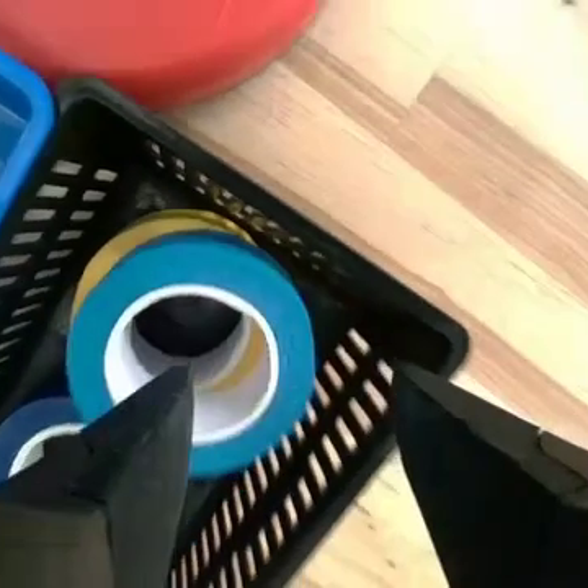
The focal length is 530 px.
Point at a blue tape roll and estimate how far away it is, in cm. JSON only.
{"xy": [195, 263], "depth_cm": 11.6}
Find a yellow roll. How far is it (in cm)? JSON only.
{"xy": [165, 222], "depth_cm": 13.6}
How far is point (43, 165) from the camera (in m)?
0.112
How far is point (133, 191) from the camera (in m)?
0.164
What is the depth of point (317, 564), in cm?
20.3
